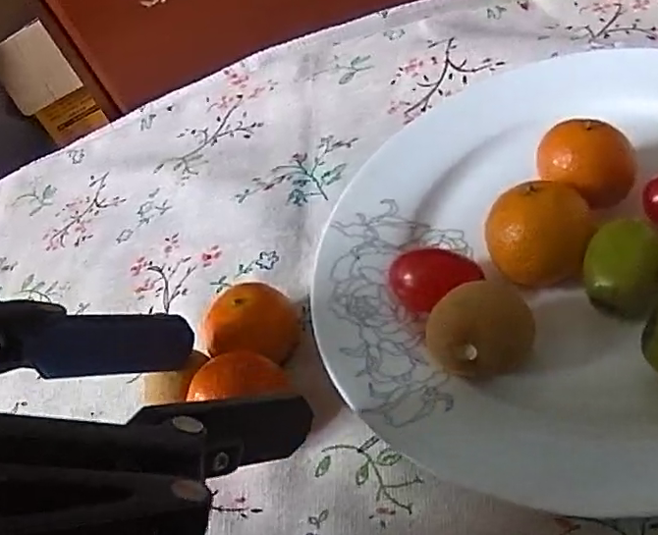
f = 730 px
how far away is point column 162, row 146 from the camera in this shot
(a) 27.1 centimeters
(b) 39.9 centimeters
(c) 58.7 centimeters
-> (b) 39.9 centimeters
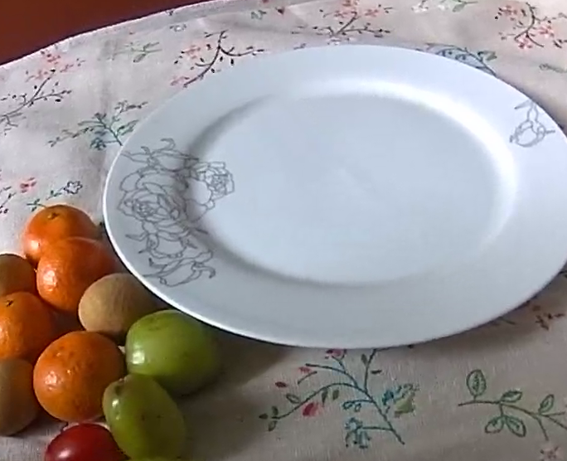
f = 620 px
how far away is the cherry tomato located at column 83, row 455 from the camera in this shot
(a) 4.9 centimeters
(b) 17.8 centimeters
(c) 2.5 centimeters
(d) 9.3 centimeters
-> (b) 17.8 centimeters
